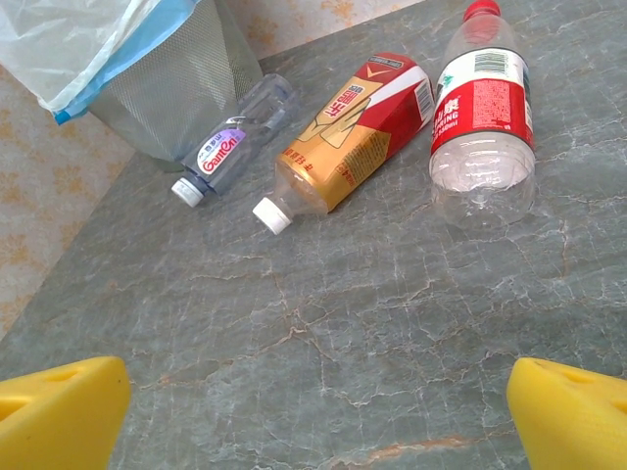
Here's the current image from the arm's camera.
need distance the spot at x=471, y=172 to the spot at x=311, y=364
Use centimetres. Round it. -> ~16 centimetres
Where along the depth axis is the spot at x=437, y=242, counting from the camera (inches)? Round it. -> ~11 inches
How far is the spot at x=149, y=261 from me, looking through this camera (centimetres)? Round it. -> ~43 centimetres
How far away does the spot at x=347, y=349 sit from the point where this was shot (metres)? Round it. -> ~0.26 metres
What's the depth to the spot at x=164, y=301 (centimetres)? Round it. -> ~38 centimetres
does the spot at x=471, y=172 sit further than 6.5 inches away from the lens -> Yes
